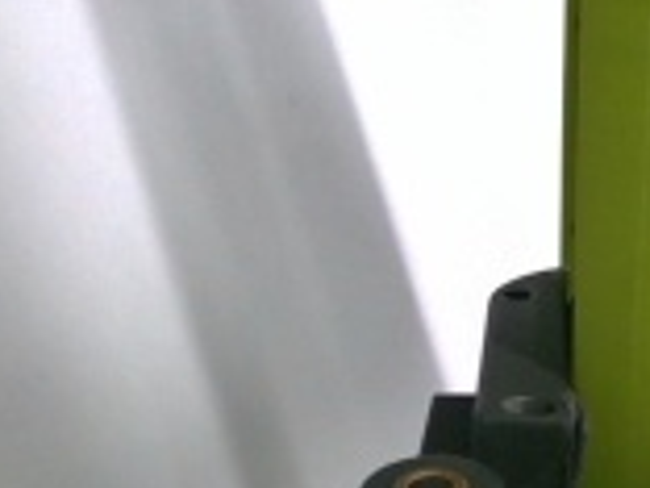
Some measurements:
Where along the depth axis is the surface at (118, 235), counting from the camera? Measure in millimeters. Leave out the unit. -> 165
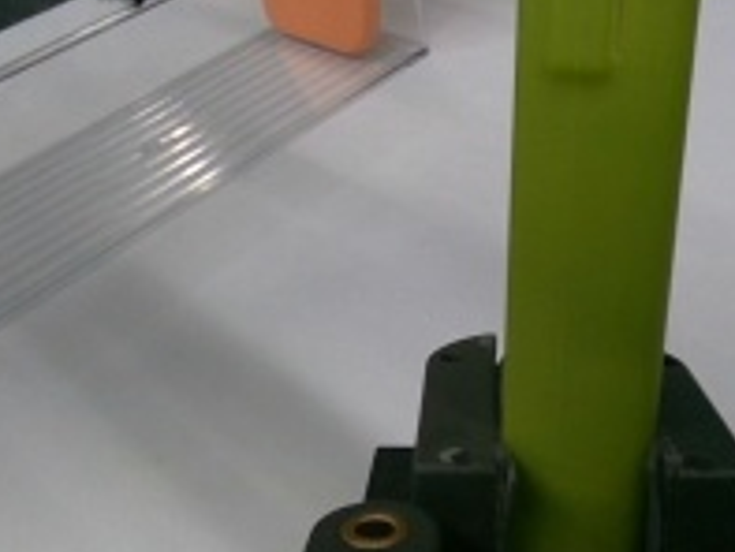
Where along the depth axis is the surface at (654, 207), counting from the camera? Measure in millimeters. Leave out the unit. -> 70
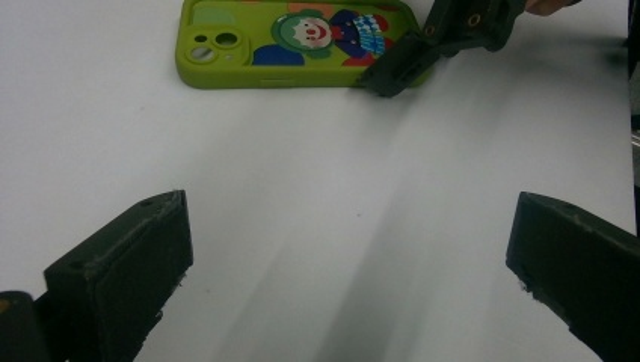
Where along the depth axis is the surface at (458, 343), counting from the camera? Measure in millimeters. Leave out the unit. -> 132
